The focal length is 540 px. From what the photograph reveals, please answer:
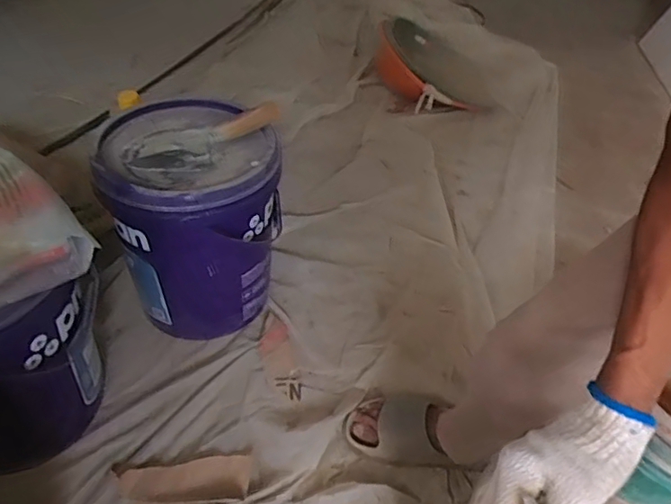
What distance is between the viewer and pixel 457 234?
52.07 inches

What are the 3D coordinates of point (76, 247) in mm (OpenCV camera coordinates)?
(-317, -6, 657)

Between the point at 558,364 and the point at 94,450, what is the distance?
28.52 inches

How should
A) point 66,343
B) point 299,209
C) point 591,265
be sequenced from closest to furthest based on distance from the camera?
point 591,265 < point 66,343 < point 299,209

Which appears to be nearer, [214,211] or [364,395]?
[214,211]

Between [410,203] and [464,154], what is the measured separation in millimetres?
286

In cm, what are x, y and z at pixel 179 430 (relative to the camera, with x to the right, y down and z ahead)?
(-26.3, 30.1, 90.6)

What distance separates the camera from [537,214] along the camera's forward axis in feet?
4.599

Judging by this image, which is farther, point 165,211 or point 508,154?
point 508,154

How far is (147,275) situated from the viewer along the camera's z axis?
919mm

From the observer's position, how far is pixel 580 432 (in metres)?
0.401

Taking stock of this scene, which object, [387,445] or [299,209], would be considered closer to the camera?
[387,445]

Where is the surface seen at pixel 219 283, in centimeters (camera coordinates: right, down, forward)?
(-20.4, 5.5, 94.9)

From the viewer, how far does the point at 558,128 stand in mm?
1663

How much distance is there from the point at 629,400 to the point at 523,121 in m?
1.455

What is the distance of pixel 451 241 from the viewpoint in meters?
1.301

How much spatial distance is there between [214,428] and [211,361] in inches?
5.14

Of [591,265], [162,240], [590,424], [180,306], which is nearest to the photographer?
[590,424]

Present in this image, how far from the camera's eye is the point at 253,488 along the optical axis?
0.831 m

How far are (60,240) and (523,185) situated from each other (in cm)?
119.9

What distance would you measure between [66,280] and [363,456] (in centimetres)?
54.9

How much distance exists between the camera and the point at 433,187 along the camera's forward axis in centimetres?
144.6

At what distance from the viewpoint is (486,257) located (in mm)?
1267
